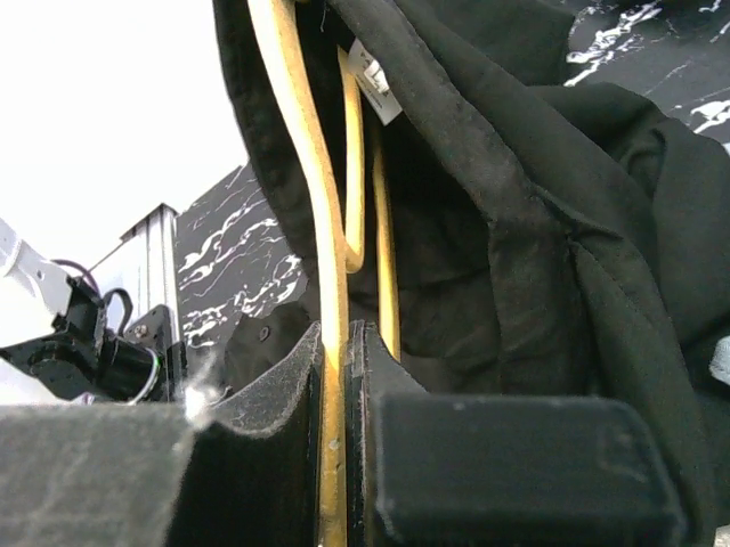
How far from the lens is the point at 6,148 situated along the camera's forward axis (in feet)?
1.85

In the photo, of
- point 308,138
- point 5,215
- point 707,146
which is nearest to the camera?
point 308,138

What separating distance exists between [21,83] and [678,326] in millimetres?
686

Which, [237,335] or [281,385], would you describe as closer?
[281,385]

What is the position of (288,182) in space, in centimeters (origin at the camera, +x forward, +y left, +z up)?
(18.9, 3.3, 4.0)

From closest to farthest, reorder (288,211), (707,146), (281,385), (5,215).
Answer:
(281,385) < (288,211) < (707,146) < (5,215)

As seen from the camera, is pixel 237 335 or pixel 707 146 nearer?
pixel 707 146

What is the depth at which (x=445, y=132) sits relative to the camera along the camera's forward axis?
137mm

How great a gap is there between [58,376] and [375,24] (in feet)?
1.36

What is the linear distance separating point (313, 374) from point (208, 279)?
472 millimetres

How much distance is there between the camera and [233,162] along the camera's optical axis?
0.65 meters

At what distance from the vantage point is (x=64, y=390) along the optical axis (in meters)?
0.41

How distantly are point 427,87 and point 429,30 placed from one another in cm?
5.0

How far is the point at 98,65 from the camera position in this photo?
53.6cm

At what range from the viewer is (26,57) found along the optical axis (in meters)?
0.51

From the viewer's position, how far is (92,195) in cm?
64.2

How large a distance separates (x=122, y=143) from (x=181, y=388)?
361 millimetres

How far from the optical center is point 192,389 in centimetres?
45.0

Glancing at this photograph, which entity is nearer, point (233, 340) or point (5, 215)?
point (233, 340)

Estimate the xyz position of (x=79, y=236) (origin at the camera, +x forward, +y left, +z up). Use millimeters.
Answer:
(678, 437, 63)

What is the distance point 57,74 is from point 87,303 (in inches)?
12.32

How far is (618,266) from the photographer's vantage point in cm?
18.4

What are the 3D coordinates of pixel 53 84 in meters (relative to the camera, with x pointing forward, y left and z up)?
(0.534, 0.376, 0.232)
